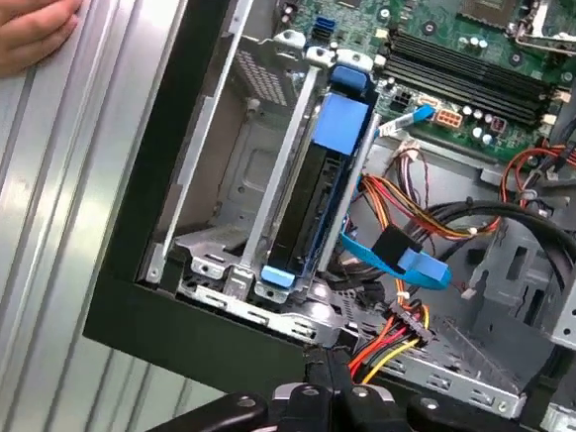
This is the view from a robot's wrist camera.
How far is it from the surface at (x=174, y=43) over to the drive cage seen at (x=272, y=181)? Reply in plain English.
Around 3.2 in.
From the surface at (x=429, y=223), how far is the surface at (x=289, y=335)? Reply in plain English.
Approximately 5.5 in.
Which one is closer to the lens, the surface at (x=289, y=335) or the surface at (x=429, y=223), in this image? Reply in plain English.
Pretty sure it's the surface at (x=289, y=335).
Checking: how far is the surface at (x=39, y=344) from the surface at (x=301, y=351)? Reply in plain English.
About 12.6 in apart.
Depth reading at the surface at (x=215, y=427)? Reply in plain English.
About 3.7 in from the camera.
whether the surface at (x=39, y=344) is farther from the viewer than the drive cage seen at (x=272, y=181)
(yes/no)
yes
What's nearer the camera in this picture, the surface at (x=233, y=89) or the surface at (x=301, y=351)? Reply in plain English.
The surface at (x=301, y=351) is closer to the camera.
